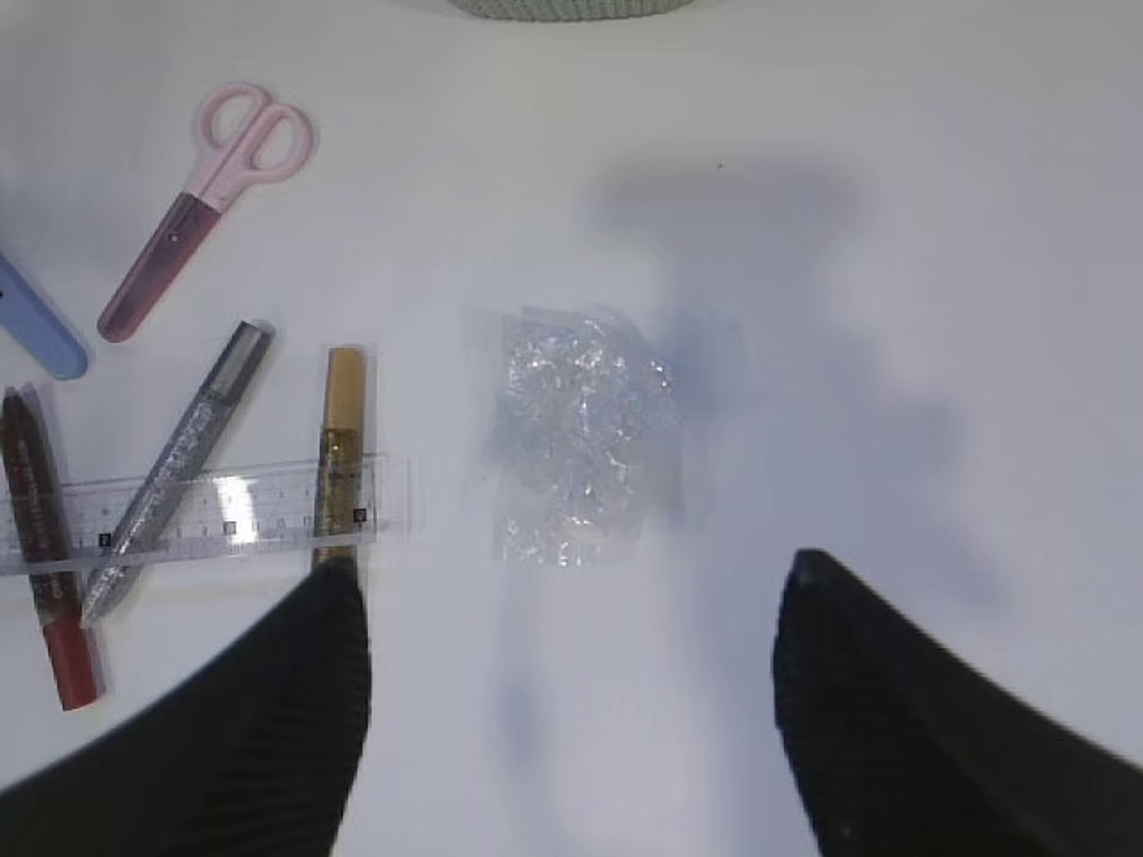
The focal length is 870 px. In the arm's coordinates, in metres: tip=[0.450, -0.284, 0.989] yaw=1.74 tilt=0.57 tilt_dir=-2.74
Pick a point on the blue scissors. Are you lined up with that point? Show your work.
Blue scissors: at (29, 320)
Where the gripper would land: (637, 534)
Offset right in the picture ≈ -0.252 m
Offset up in the picture ≈ 0.089 m
Picture right, in the arm's axes = (cos(yaw), sin(yaw)) = (cos(1.74), sin(1.74)) = (-0.168, 0.986)
Picture up, in the arm's axes = (-sin(yaw), cos(yaw)) = (-0.986, -0.168)
Move = offset right × picture right + offset up × picture up = -0.252 × (-0.168, 0.986) + 0.089 × (-0.986, -0.168) = (-0.045, -0.263) m
Target = tip + move = (0.450, -0.284) + (-0.045, -0.263) = (0.405, -0.547) m
Distance to move = √((-0.045)² + (-0.263)²) = 0.267 m
Lined up (within 0.02 m)? 0.267 ≥ 0.02, so no
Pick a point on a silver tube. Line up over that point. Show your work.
Silver tube: at (181, 463)
Where the gripper would land: (637, 534)
Offset right in the picture ≈ -0.176 m
Offset up in the picture ≈ 0.028 m
Picture right, in the arm's axes = (cos(yaw), sin(yaw)) = (cos(1.74), sin(1.74)) = (-0.168, 0.986)
Picture up, in the arm's axes = (-sin(yaw), cos(yaw)) = (-0.986, -0.168)
Move = offset right × picture right + offset up × picture up = -0.176 × (-0.168, 0.986) + 0.028 × (-0.986, -0.168) = (0.002, -0.178) m
Target = tip + move = (0.450, -0.284) + (0.002, -0.178) = (0.452, -0.462) m
Distance to move = √(0.002² + (-0.178)²) = 0.178 m
Lined up before the move (within 0.02 m)? 0.178 ≥ 0.02, so no
